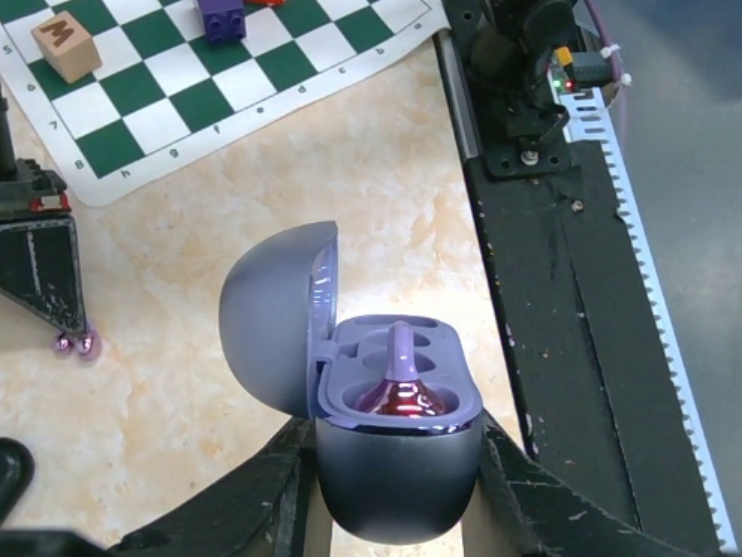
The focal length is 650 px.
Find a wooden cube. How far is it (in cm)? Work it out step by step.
Position in the image: (65, 42)
Opposite edges: (46, 60), (89, 35)
Span in pixels = sqrt((89 - 46)^2 + (60 - 35)^2) = 50 px
Physical span ≈ 3.5 cm
Depth = focal length * physical span / span in pixels = 650 * 3.5 / 50 = 45.5 cm
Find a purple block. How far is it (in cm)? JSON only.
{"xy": [214, 9], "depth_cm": 47.4}
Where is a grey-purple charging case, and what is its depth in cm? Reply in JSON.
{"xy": [425, 473], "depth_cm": 9.6}
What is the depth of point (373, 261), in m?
0.471
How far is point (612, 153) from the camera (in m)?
0.523
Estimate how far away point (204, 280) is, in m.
0.448
